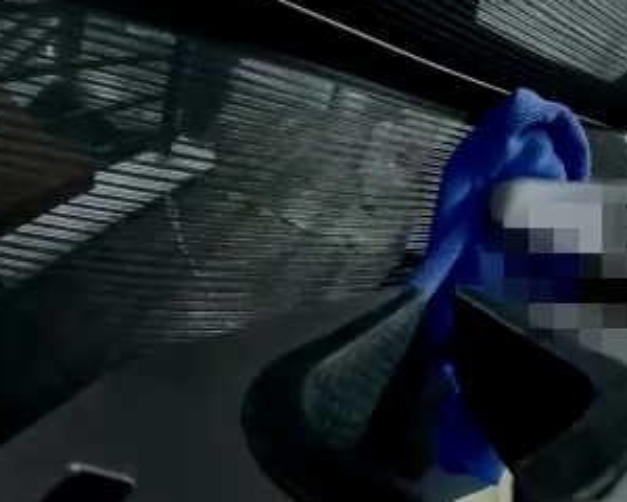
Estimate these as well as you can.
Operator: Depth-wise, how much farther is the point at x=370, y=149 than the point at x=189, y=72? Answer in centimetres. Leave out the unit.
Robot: 3.2
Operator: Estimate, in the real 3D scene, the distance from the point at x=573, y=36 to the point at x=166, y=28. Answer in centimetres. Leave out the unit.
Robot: 19.4
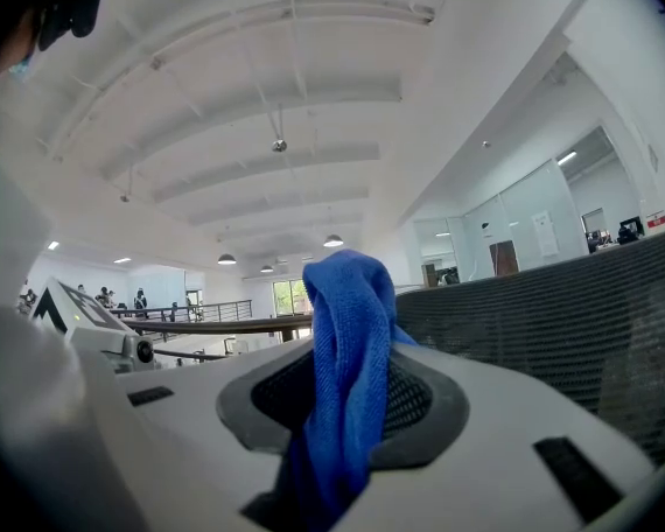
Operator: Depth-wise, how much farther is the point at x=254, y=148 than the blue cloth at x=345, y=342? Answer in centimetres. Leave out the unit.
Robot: 265.3
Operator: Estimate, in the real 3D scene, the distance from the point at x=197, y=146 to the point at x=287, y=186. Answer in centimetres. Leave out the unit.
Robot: 202.2
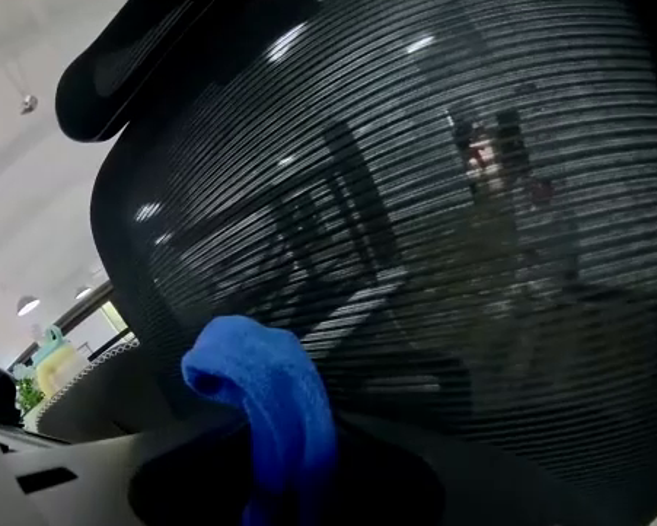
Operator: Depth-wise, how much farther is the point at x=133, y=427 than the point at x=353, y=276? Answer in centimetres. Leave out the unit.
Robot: 10.1
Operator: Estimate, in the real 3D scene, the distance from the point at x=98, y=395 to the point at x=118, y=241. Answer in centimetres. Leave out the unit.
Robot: 25.7
